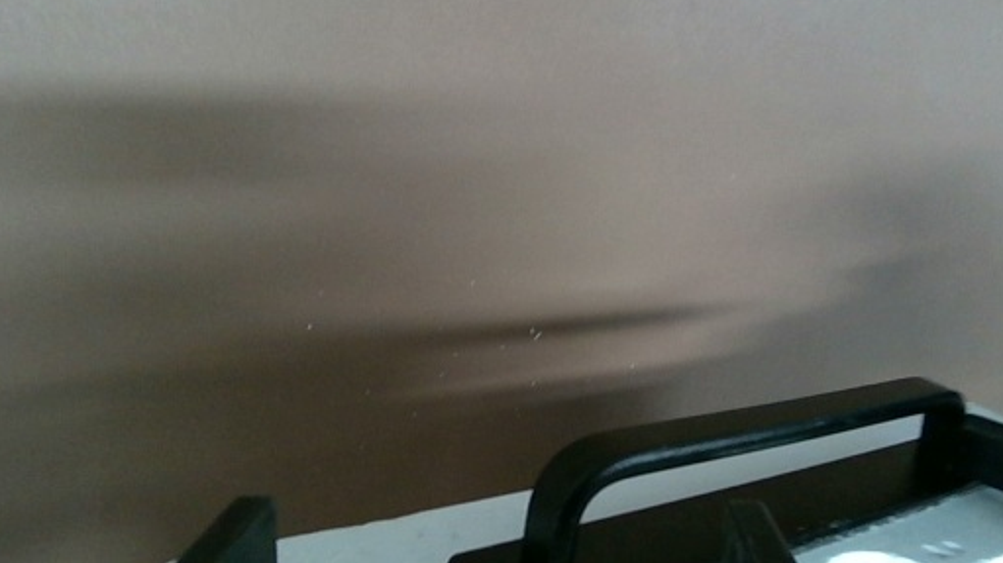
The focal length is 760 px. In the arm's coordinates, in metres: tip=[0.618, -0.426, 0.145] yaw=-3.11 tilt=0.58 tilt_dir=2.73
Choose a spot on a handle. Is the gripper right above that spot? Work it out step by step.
Handle: pixel (742, 444)
Where the gripper would land: (316, 284)
Offset right in the image ≈ 0.073 m
Offset up in the image ≈ -0.010 m
Image right, in the arm's axes = (cos(yaw), sin(yaw)) = (cos(-3.11), sin(-3.11)) = (-1.000, -0.032)
Image up, in the arm's axes = (-sin(yaw), cos(yaw)) = (0.032, -1.000)
Move = offset right · image right + offset up · image up = 0.073 · (-1.000, -0.032) + (-0.010) · (0.032, -1.000) = (-0.073, 0.008) m
New position = tip + move = (0.618, -0.426) + (-0.073, 0.008) = (0.545, -0.418) m
Length of the move = √((-0.073)² + 0.008²) = 0.073 m
Lined up (within 0.02 m)? 0.073 ≥ 0.02, so no
